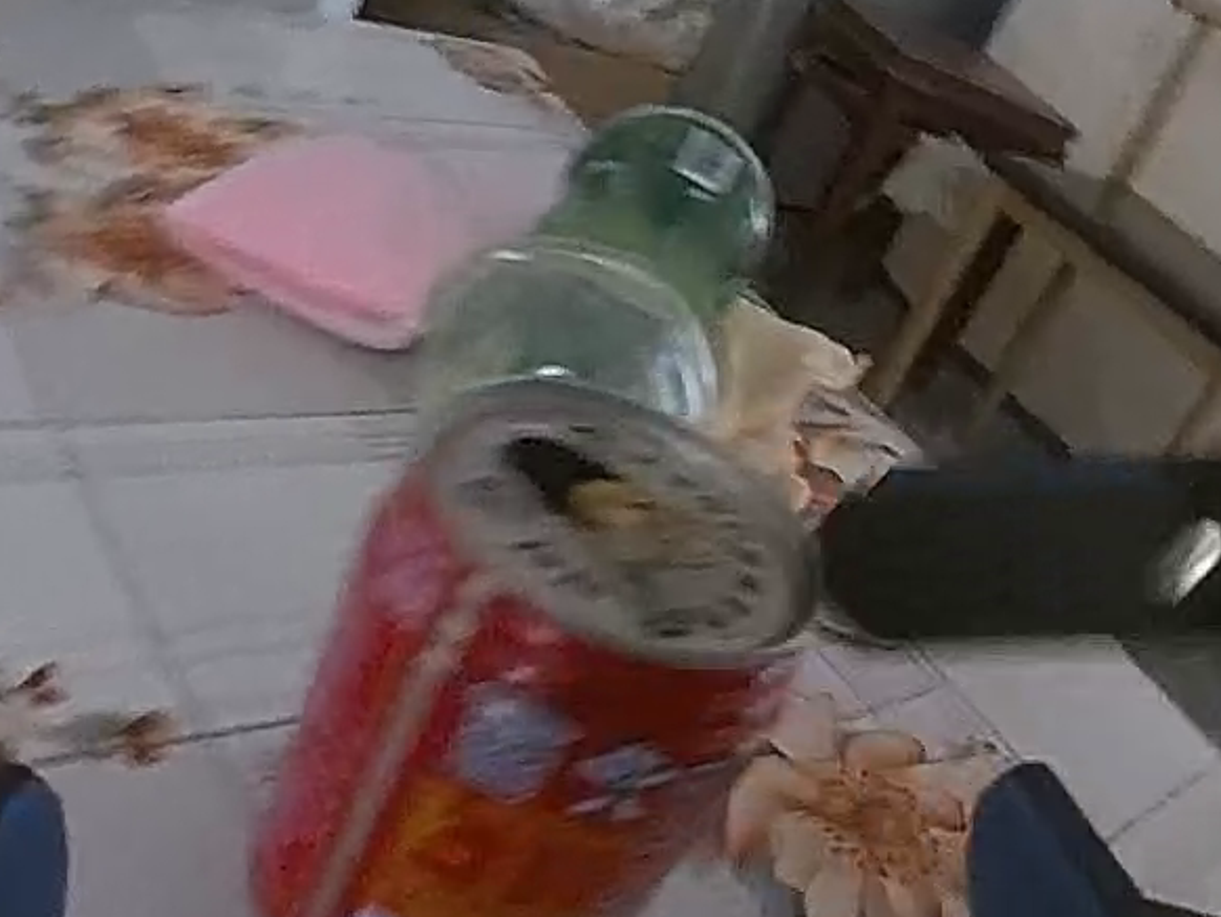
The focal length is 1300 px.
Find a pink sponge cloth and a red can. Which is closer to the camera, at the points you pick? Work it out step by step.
Pink sponge cloth: at (345, 238), depth ≈ 35.1 cm
Red can: at (577, 607), depth ≈ 14.8 cm
Depths: 14.8 < 35.1
Closer: red can
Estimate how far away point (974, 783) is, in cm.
28.6
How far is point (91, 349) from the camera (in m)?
0.31
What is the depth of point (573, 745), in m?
0.15
